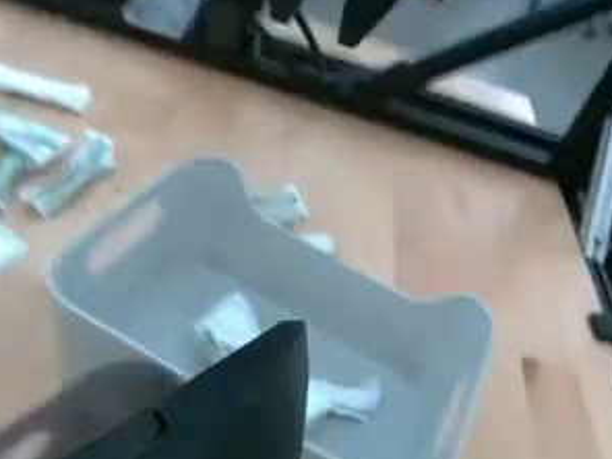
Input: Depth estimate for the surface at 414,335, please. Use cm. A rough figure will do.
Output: Maybe 39cm.
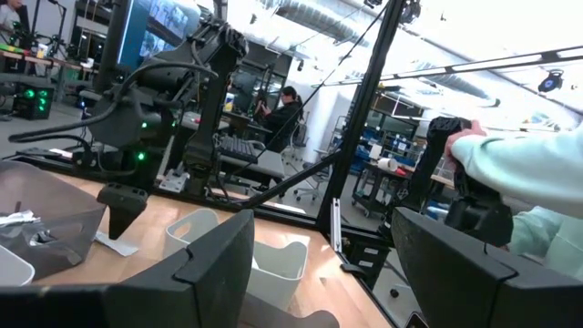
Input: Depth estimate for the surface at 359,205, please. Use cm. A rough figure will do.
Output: Maybe 476cm.
